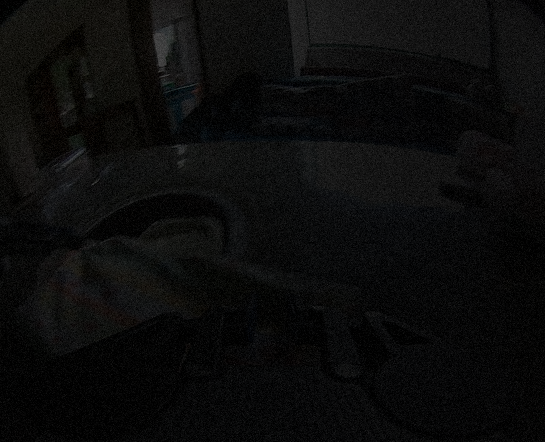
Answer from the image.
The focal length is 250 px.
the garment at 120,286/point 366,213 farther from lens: Point 366,213
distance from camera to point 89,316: 16.1 cm
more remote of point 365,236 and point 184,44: Point 184,44
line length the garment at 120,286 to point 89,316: 4.1 cm
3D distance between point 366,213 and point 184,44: 459.4 cm
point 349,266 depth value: 20.8 cm
